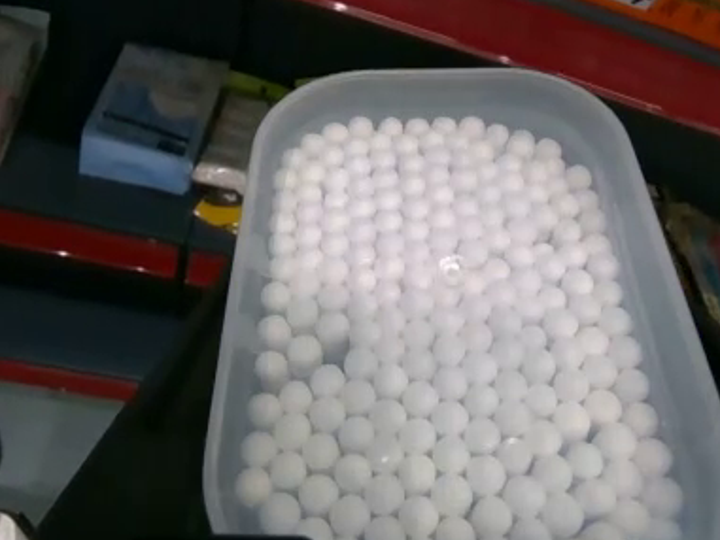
Q1. the depth at the surface at (95, 303)? Answer in a sentence.
A1. The range from the camera to the surface at (95, 303) is 42.3 inches.

Q2. Work out how far the surface at (68, 389) is from the camera's viewpoint. Answer in a sentence.
A2. The depth of the surface at (68, 389) is 43.1 inches.

Q3. Please give distance of the surface at (102, 406) from the surface at (713, 225). Answer in a sentence.
A3. The distance of the surface at (102, 406) from the surface at (713, 225) is about 41.8 inches.

